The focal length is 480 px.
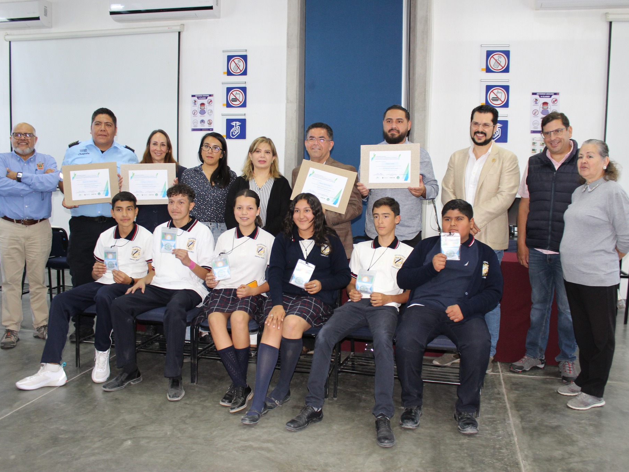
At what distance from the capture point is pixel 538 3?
504cm

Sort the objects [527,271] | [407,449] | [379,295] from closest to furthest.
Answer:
[407,449] < [379,295] < [527,271]

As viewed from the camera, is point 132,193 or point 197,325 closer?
point 197,325

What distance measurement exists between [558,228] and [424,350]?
1284mm

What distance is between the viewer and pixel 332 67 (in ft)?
18.4

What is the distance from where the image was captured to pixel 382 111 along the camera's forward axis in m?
5.53

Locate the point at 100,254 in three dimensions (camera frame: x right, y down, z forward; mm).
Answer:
(-1554, 135, 3456)

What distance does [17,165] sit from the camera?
153 inches

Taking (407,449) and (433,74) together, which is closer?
(407,449)

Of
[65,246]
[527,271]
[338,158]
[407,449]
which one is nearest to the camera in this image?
[407,449]

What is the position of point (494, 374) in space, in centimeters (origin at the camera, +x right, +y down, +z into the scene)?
(128, 99, 337)

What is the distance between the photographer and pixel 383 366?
8.64 feet

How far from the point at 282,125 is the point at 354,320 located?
3.50 meters

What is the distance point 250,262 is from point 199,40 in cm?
391

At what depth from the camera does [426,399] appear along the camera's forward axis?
9.85 ft

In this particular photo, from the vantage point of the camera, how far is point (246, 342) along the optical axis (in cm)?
290

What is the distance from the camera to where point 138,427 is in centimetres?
258

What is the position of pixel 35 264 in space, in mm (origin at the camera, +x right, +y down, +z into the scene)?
(-2305, 234, 3943)

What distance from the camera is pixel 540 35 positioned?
5179 mm

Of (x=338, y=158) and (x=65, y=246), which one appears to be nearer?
(x=65, y=246)

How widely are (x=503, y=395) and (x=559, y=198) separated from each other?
1.34 meters

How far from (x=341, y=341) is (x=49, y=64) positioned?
229 inches

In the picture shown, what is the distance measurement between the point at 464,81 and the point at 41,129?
547 centimetres
